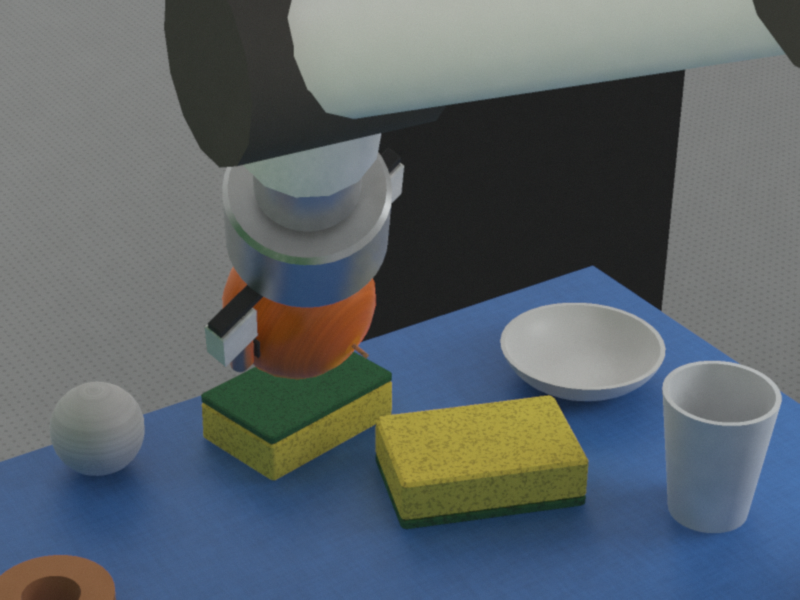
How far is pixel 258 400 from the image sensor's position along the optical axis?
112.0cm

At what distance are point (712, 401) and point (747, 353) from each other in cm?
198.2

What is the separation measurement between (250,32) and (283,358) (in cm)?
28.0

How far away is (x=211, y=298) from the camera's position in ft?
10.356

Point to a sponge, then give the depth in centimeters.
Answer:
(480, 462), 106.7 centimeters

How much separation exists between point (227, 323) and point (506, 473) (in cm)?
24.9

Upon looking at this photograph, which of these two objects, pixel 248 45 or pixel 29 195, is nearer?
pixel 248 45

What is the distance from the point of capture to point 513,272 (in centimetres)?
269.9

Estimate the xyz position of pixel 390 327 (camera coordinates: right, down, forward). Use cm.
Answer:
(-1.4, 3.9, 260.8)

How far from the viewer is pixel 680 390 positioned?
1068 mm

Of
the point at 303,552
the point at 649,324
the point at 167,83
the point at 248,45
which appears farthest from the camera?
the point at 167,83

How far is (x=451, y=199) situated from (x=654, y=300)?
1.630 feet

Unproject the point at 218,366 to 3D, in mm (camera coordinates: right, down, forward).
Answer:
(-296, 108, 2968)

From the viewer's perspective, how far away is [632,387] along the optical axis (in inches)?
45.67

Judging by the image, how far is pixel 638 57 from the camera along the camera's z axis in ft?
1.888

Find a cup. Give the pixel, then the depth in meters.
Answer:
(713, 450), 1.027 meters

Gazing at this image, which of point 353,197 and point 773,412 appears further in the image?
point 773,412

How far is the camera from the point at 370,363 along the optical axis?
1.158 meters

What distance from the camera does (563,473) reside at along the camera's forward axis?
42.11 inches
